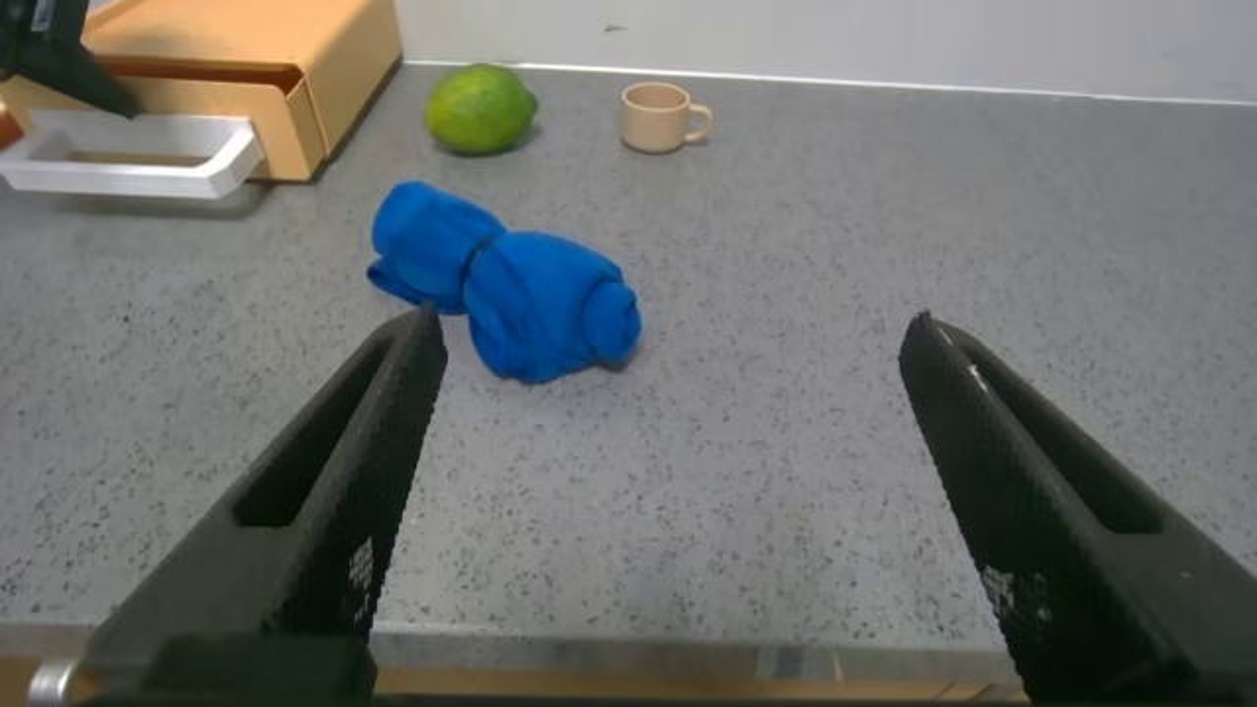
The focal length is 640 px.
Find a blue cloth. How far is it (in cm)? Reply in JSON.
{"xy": [543, 295], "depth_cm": 32.3}
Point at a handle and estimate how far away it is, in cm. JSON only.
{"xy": [696, 136], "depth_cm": 52.7}
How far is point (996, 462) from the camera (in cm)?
8.7
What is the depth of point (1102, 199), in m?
0.49
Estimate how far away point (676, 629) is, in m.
0.25
